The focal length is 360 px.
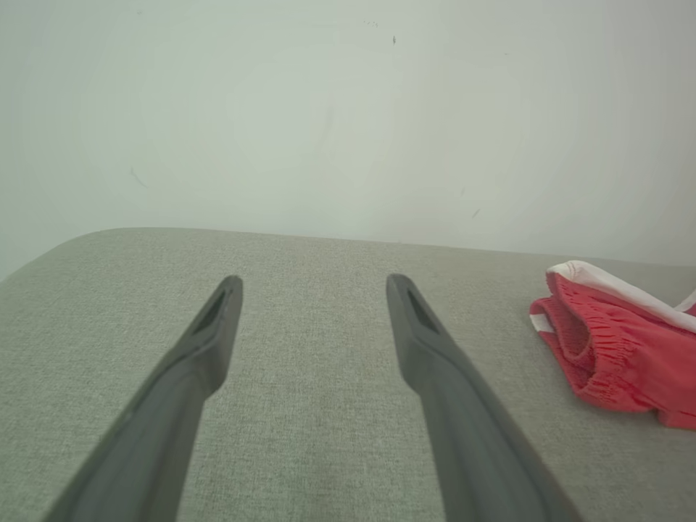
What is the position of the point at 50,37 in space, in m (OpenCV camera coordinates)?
(-0.444, -0.338, 0.479)

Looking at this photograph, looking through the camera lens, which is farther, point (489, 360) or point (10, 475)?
point (489, 360)

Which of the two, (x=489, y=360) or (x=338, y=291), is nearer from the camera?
(x=489, y=360)

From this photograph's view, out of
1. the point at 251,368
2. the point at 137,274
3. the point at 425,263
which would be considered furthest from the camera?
the point at 425,263

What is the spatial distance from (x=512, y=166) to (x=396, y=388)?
0.510 metres

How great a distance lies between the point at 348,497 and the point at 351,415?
0.050 metres

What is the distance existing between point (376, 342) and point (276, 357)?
0.080 metres

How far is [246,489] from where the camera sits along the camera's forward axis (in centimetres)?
17.6

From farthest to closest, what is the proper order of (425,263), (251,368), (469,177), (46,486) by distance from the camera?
(469,177)
(425,263)
(251,368)
(46,486)

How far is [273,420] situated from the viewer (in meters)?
0.212

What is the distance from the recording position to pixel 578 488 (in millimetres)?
203

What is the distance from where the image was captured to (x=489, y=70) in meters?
0.555

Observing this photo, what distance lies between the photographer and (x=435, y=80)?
0.555 meters

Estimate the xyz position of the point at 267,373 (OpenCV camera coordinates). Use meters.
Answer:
(-0.056, 0.079, 0.242)

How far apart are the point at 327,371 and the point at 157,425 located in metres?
0.198

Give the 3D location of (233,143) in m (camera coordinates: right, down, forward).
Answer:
(-0.187, -0.193, 0.569)

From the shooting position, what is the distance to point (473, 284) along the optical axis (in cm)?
38.7

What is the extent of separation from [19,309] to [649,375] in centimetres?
48.8

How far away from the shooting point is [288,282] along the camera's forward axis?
0.346 meters

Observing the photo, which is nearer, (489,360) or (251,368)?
(251,368)

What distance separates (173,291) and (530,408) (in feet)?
0.994

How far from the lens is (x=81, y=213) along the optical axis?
595 millimetres

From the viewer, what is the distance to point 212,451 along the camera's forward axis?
0.624 feet
